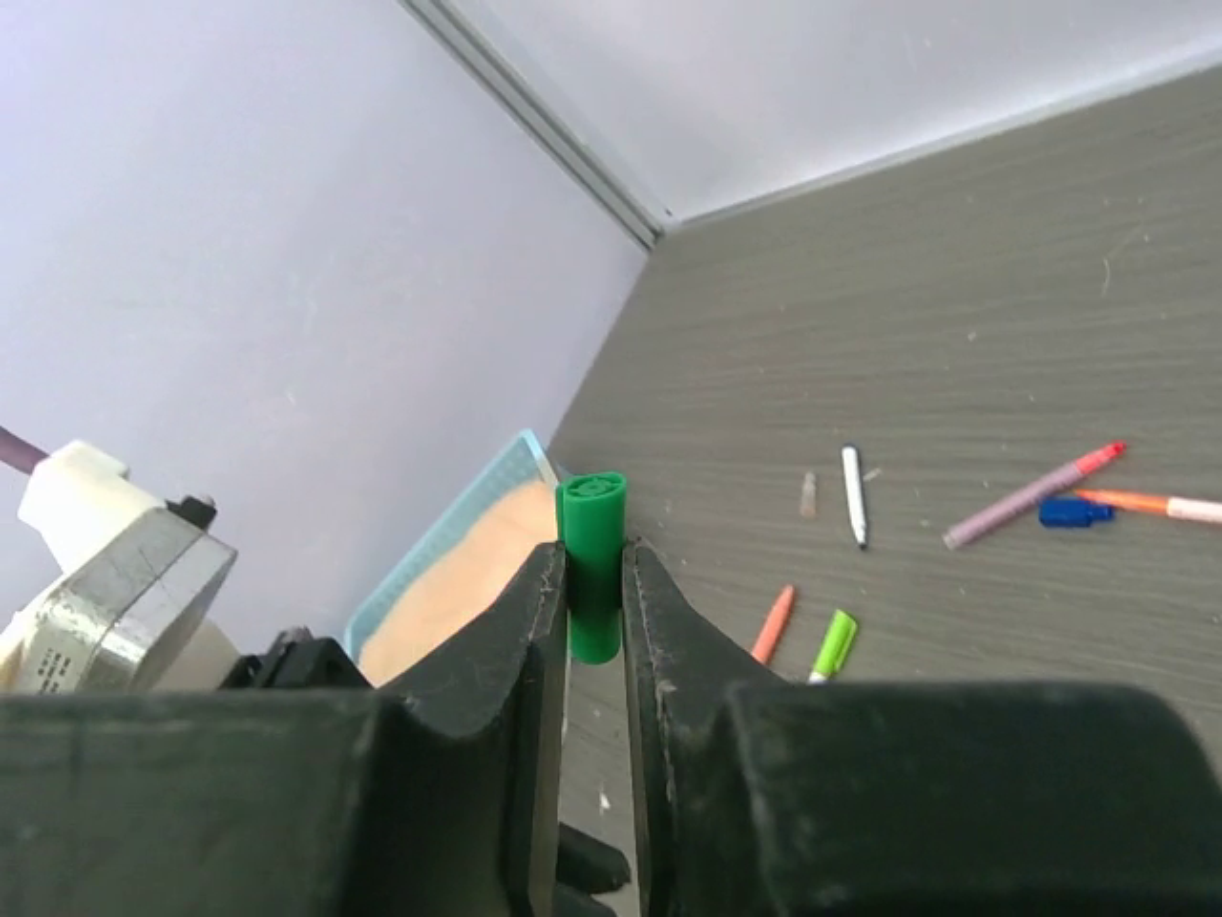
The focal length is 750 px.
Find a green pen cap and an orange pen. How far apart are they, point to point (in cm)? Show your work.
Green pen cap: pixel (592, 501), depth ≈ 13.4 cm
Orange pen: pixel (1177, 507), depth ≈ 36.4 cm
Difference across the image ≈ 28.5 cm
Depth difference = 36.4 - 13.4 = 23.0 cm
Distance = √(difference across the image² + depth difference²) = √(28.5² + 23.0²) = 36.6 cm
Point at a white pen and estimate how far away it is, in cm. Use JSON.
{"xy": [850, 457], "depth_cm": 53.0}
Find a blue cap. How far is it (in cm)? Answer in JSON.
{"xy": [1066, 511], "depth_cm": 39.8}
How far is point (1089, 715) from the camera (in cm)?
3.3
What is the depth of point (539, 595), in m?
0.113
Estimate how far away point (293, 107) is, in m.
0.738
